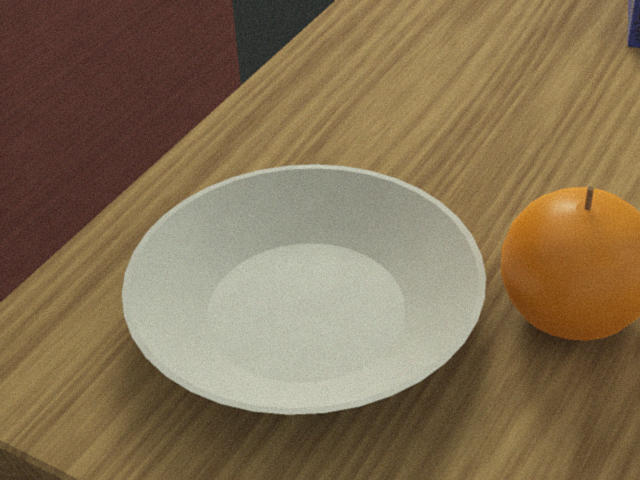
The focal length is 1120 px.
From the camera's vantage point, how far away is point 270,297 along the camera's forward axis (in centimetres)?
49.4

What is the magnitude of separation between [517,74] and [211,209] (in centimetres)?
21.1

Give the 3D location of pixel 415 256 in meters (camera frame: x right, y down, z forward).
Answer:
(0.043, 0.007, 0.501)

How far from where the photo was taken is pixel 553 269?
43.8 cm

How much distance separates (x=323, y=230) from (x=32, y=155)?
580 mm

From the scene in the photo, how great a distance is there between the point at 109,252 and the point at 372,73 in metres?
0.196

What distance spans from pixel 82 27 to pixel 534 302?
70.2 cm

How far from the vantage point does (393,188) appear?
0.519 metres

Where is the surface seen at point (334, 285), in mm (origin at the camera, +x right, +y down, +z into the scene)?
(6, 20, 499)

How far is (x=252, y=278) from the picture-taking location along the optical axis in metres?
0.504

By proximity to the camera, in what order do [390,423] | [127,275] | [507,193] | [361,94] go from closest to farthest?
1. [390,423]
2. [127,275]
3. [507,193]
4. [361,94]

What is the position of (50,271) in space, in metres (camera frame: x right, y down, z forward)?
(-0.125, 0.015, 0.519)

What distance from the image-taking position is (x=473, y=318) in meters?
0.451

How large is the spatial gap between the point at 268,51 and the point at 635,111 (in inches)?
56.82

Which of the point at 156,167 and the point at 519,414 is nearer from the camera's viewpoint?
the point at 519,414

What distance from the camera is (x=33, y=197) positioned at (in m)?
1.052

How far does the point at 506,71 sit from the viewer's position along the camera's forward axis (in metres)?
0.631

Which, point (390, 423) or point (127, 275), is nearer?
point (390, 423)

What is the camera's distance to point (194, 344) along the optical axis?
46.8 centimetres

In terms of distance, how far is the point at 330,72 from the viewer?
638 mm

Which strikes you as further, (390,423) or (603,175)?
(603,175)

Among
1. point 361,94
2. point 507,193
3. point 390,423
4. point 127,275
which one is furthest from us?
point 361,94

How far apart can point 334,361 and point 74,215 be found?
2.307 ft
